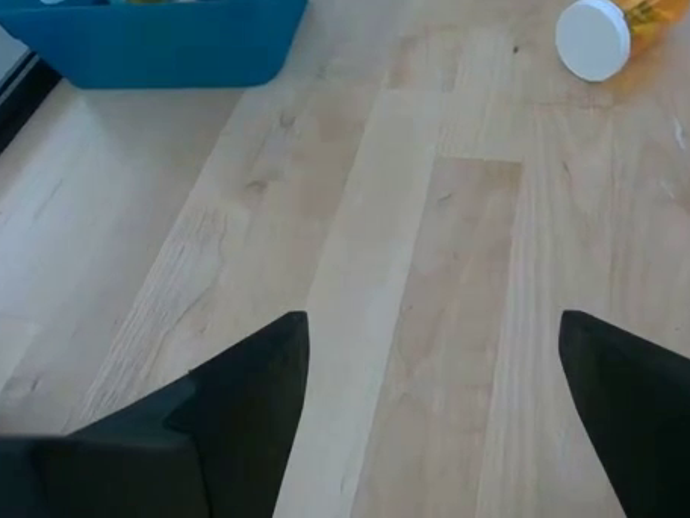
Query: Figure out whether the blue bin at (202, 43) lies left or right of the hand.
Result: Left
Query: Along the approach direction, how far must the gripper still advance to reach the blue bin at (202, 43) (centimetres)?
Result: 22.9 centimetres
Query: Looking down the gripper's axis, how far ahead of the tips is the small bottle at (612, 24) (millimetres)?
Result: 183 millimetres
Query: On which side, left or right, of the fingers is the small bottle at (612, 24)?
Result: Right
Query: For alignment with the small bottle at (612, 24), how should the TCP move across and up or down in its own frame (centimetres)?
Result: Right: 10.4 centimetres, then up: 7.9 centimetres
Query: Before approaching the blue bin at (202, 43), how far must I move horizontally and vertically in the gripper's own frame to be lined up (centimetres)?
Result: Left: 12.9 centimetres, then up: 7.3 centimetres
